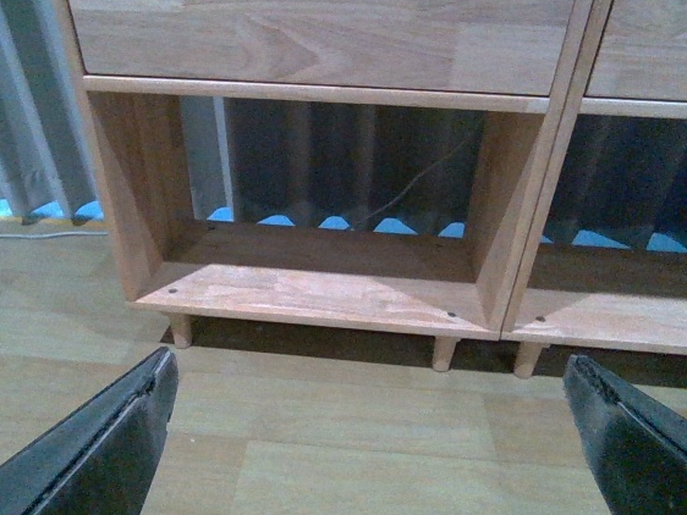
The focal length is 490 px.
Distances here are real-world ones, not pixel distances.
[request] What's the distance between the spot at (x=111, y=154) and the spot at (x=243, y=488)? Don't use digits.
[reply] Four hundred eighty-seven millimetres.
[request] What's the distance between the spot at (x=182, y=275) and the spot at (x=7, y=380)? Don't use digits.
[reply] Three hundred thirty-three millimetres.
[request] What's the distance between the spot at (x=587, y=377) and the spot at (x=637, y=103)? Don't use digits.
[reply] Five hundred forty-eight millimetres.
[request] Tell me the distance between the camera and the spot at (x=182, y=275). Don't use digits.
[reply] Eight hundred six millimetres.
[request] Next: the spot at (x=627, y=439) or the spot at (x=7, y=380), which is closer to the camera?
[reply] The spot at (x=627, y=439).
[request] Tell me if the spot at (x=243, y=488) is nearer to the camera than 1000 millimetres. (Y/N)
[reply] Y.
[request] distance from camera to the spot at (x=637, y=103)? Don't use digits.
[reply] Five hundred thirty-five millimetres.
